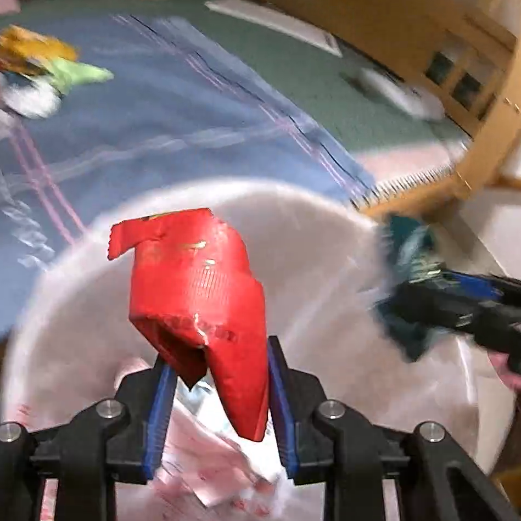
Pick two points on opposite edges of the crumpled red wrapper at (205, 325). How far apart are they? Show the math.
True size ≈ 3.3 cm
Edge pixels: (150, 344), (265, 306)
Size in pixels = √((265 − 150)² + (344 − 306)²) = 121 px
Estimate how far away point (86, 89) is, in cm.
38.8
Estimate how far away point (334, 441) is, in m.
0.06
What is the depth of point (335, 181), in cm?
41.3
